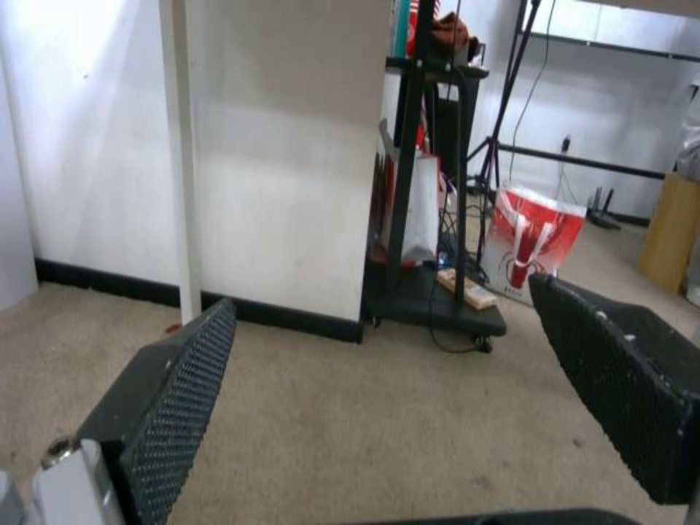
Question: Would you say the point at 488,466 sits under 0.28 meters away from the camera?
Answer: No

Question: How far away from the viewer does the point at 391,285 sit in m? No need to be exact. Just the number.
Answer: 1.02

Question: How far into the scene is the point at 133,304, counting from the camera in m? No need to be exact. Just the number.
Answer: 0.94

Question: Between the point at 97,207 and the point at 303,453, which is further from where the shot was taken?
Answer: point at 97,207

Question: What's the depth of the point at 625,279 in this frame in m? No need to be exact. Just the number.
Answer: 1.71

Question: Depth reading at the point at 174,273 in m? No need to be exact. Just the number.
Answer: 0.95

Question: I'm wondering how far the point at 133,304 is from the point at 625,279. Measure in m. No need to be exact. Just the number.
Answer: 2.07

